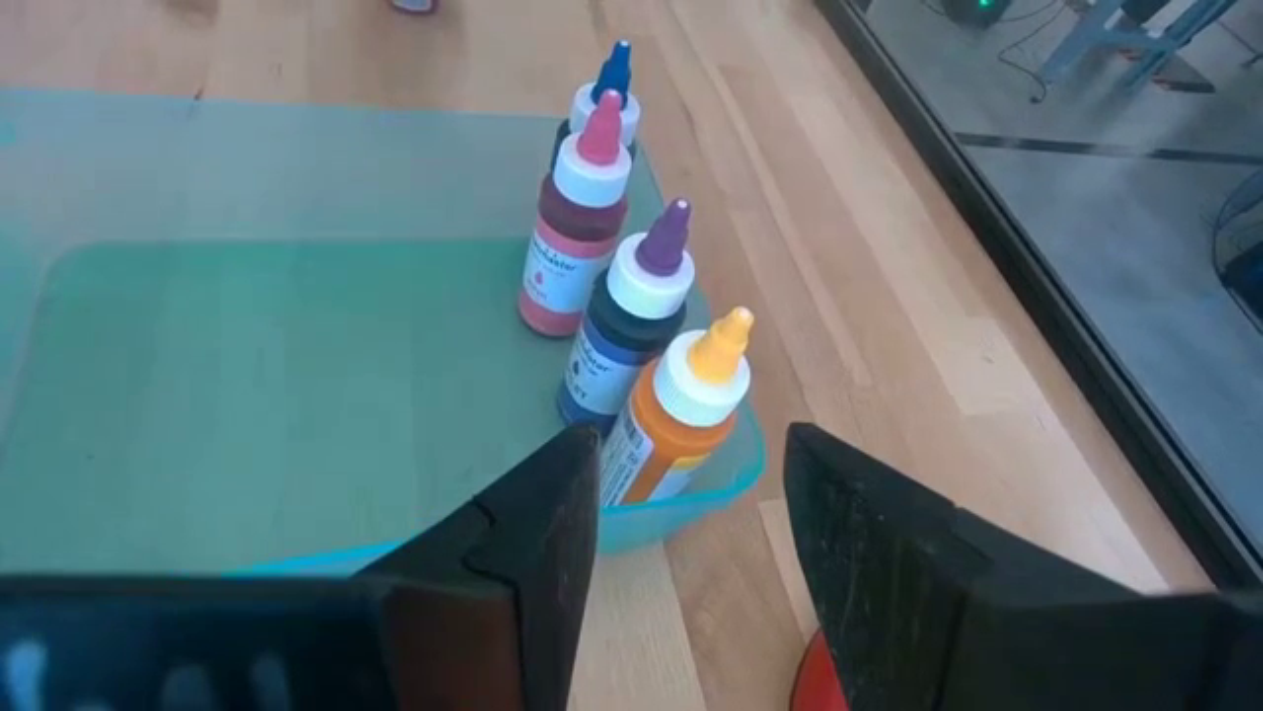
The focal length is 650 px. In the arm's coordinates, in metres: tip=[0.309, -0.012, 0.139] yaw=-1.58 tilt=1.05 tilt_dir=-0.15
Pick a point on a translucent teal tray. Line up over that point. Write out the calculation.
Translucent teal tray: pixel (237, 374)
Where the gripper would land: (554, 671)
Gap right in the image ≈ -0.135 m
Gap up in the image ≈ 0.098 m
Image right, in the arm's axes = (cos(yaw), sin(yaw)) = (cos(-1.58), sin(-1.58)) = (-0.009, -1.000)
Image up, in the arm's axes = (-sin(yaw), cos(yaw)) = (1.000, -0.009)
Move = gap right × image right + gap up × image up = -0.135 × (-0.009, -1.000) + 0.098 × (1.000, -0.009) = (0.099, 0.134) m
Goal = tip + move = (0.309, -0.012) + (0.099, 0.134) = (0.408, 0.122) m
Distance to move = √(0.099² + 0.134²) = 0.167 m
Lined up before moving (within 0.02 m)? 0.167 ≥ 0.02, so no
